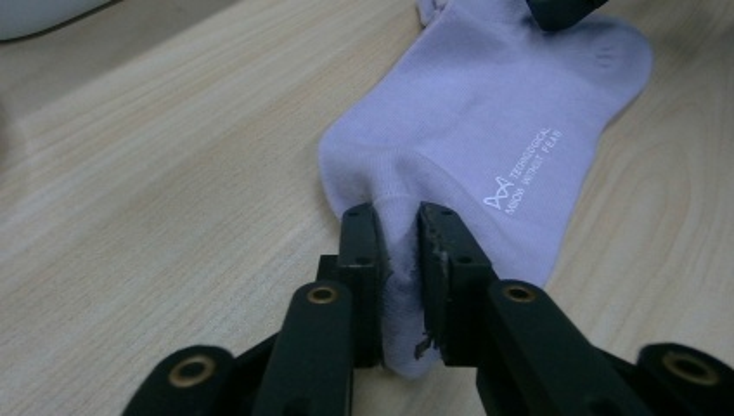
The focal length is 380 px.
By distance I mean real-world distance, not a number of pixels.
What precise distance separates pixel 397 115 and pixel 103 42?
11.4cm

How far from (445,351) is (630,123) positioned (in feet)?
0.48

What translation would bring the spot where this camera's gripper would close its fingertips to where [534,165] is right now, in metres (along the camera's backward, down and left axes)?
(-0.013, -0.022, -0.047)

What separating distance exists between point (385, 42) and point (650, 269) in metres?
0.13

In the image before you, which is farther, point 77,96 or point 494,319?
point 77,96

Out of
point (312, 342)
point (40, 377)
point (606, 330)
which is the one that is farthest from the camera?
point (606, 330)

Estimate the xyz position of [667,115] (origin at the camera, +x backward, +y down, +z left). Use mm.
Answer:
(-167, -42, -134)

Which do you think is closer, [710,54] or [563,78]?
[563,78]

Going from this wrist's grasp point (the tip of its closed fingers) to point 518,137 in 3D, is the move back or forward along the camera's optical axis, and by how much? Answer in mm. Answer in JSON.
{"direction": "forward", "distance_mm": 20}

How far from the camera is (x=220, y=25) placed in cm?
15.3

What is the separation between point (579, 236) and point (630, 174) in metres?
0.04

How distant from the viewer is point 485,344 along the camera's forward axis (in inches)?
2.73

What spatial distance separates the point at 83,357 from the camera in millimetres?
92

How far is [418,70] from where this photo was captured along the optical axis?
146 mm

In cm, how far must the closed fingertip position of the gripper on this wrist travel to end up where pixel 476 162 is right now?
3.6

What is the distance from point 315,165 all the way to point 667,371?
0.324ft

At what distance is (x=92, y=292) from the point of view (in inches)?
3.91

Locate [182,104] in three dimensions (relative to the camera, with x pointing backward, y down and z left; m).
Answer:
(-0.132, -0.036, 0.065)

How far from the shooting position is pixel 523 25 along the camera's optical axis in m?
0.17

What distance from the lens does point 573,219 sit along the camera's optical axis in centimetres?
12.7

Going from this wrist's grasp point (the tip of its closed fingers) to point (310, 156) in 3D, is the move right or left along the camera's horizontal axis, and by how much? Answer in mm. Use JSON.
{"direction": "left", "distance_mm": 29}

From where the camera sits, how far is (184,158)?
122 mm

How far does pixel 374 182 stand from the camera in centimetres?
10.1

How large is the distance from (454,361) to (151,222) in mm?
93

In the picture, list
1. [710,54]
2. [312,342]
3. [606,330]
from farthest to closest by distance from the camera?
[710,54], [606,330], [312,342]

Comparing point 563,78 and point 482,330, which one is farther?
point 563,78

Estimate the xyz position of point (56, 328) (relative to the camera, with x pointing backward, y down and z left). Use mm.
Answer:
(-94, 30, 79)
